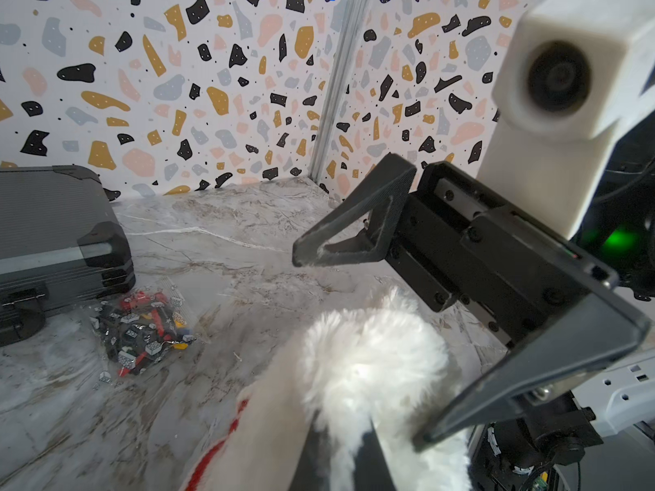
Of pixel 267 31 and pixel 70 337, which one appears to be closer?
pixel 70 337

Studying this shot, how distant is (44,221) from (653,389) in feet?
2.418

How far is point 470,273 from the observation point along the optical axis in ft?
0.483

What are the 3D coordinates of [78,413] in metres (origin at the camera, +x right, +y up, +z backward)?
(-0.273, -0.173, -0.308)

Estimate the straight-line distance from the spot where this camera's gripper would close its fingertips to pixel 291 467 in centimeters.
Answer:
2.2

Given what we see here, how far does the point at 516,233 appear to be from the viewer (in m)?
0.119

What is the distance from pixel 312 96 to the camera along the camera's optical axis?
2.627 feet

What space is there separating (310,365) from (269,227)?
1.909ft

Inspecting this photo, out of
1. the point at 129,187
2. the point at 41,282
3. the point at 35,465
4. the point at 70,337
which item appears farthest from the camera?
the point at 129,187

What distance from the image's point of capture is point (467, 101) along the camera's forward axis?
2.093 feet

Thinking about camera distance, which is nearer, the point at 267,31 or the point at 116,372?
the point at 116,372

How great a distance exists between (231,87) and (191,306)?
1.515 feet

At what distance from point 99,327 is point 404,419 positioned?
401 millimetres

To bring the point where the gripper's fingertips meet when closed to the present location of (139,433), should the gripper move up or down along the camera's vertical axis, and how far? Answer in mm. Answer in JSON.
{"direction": "down", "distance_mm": 140}

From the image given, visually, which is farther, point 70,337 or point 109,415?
point 70,337

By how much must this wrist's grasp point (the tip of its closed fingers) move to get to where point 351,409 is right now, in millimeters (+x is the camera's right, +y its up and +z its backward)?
(3, 11, 14)

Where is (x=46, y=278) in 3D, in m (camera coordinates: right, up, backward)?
(-0.328, -0.036, -0.337)

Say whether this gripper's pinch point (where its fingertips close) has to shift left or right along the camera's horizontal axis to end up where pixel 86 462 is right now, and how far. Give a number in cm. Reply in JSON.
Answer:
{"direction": "left", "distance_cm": 24.5}

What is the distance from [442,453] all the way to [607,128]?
115mm

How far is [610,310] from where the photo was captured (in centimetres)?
9.4

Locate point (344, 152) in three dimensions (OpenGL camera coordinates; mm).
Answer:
(55, 271, -881)

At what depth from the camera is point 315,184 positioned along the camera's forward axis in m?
0.884

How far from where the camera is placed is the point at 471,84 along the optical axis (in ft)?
2.057

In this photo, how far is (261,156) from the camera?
79.3 cm

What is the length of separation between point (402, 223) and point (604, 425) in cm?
35.6

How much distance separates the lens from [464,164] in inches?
26.29

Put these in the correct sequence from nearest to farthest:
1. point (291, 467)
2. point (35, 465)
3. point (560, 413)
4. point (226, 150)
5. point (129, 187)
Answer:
point (291, 467)
point (35, 465)
point (560, 413)
point (129, 187)
point (226, 150)
